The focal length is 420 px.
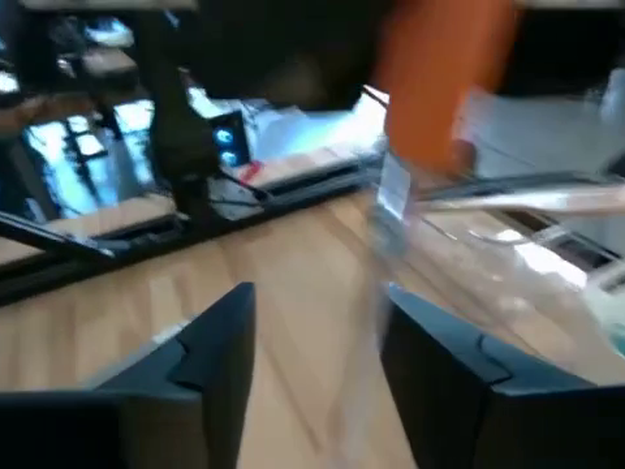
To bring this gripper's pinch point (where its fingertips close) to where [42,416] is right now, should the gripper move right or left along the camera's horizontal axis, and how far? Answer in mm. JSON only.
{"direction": "left", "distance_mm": 24}

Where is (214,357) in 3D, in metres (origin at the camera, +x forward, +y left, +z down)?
(0.066, 0.016, 0.019)

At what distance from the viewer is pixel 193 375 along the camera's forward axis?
61 millimetres

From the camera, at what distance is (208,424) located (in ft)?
0.197

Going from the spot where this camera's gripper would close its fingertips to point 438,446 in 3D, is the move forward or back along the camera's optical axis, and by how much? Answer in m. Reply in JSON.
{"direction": "back", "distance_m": 0.032}

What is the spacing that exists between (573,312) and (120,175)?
8.080ft

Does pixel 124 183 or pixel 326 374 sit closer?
pixel 326 374

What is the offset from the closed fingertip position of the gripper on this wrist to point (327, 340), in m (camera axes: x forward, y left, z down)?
(0.307, -0.011, 0.085)

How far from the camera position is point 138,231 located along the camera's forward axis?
0.577m

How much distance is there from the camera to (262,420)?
13.88 inches

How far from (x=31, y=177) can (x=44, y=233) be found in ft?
3.994

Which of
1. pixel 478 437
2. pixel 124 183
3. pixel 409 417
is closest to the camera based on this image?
pixel 478 437

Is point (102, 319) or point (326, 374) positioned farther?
point (102, 319)

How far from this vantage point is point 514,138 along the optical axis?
2.612m

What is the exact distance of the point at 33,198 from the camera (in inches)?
58.47

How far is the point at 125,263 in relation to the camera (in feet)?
1.772

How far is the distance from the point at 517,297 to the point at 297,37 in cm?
42.5

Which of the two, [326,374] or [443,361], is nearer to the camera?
[443,361]

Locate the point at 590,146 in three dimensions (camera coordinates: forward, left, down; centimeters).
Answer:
(243.5, -152.7, -48.5)

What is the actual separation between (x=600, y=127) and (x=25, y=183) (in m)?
3.011

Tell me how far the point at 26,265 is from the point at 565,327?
626mm

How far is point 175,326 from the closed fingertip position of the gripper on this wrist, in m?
0.373

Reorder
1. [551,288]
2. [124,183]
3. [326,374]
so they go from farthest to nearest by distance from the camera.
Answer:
1. [124,183]
2. [551,288]
3. [326,374]

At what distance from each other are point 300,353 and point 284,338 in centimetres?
2.5

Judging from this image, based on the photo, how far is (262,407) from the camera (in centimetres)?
36.3

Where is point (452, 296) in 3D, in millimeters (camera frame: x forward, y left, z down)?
(450, -143, 64)

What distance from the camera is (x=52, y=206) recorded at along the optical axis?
5.069 ft
